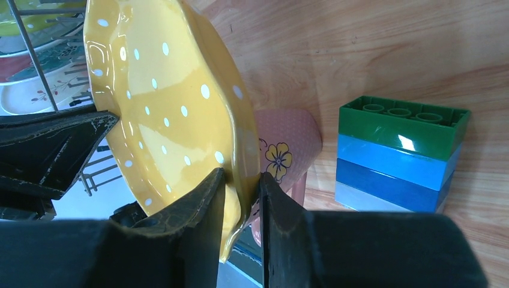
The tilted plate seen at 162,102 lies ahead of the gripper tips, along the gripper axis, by 0.053 metres.
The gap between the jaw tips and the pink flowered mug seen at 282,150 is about 0.042 metres.
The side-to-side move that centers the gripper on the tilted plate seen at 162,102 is 0.056 metres left.
